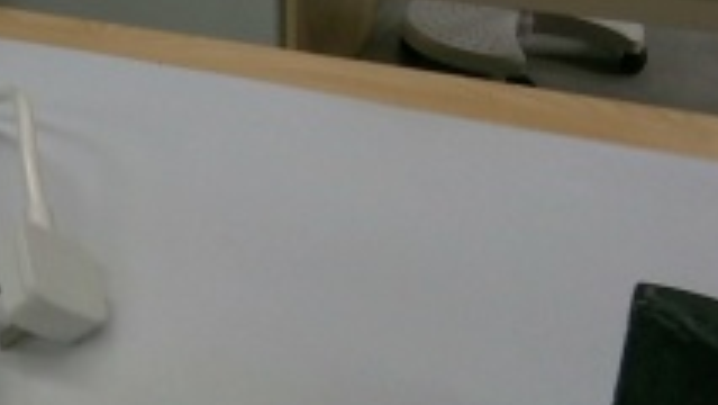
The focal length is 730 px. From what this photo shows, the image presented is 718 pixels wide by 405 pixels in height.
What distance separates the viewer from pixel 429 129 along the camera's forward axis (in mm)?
386

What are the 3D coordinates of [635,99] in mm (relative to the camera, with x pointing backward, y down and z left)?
(-1882, -234, -633)

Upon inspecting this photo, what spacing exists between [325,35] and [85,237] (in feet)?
4.904

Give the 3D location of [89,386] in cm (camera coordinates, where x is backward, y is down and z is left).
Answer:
(-22.7, 6.0, 8.9)

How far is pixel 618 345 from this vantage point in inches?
10.41

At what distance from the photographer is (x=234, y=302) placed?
268 mm

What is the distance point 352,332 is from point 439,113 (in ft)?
0.699

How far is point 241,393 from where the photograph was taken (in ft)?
0.759

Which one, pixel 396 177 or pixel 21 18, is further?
pixel 21 18

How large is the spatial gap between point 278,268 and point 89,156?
0.421ft

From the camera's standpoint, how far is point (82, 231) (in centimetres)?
29.7

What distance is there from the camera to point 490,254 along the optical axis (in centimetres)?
30.4

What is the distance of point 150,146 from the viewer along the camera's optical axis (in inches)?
14.17

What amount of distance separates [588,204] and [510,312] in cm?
8.7

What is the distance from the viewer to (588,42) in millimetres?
2048

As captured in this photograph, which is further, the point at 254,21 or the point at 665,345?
the point at 254,21

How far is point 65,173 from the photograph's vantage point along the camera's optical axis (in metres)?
0.334

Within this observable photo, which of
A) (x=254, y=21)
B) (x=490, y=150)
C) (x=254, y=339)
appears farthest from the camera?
(x=254, y=21)

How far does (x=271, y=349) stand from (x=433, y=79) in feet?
0.912

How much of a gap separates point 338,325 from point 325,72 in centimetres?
26.4

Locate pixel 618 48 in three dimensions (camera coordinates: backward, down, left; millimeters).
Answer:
(-2009, -376, -632)

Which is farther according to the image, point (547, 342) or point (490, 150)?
point (490, 150)

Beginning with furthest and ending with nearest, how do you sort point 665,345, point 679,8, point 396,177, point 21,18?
point 679,8 → point 21,18 → point 396,177 → point 665,345
